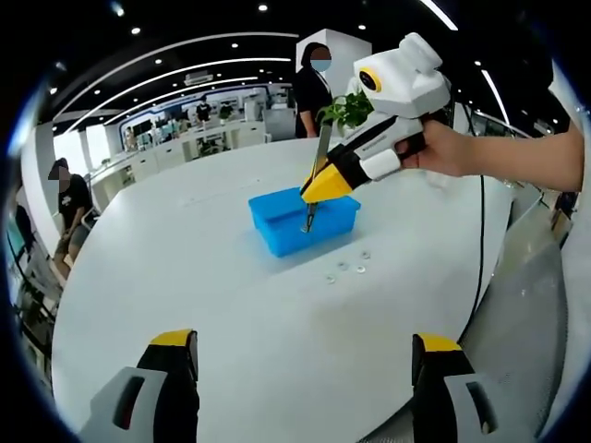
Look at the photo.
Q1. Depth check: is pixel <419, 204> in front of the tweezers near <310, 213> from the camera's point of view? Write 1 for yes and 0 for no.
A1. 0

